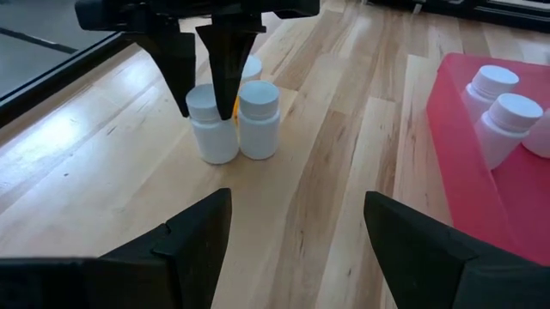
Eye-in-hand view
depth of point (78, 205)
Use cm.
approximately 23.9 cm

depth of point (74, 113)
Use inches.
approximately 12.4 in

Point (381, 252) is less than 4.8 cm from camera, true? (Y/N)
N

